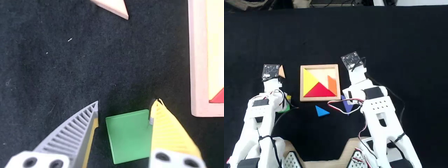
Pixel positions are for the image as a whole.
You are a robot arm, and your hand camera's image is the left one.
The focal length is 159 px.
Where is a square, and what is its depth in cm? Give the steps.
Pixel: (128, 139)
Edges: (126, 113), (135, 159)
Size in pixels = √((135 - 126)² + (159 - 113)²) = 47 px
True size ≈ 3.5 cm
Depth = focal length · true size / size in pixels = 159 · 3.5 / 47 = 11.8 cm
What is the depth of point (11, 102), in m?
0.134
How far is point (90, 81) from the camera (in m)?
0.131
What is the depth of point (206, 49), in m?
0.123
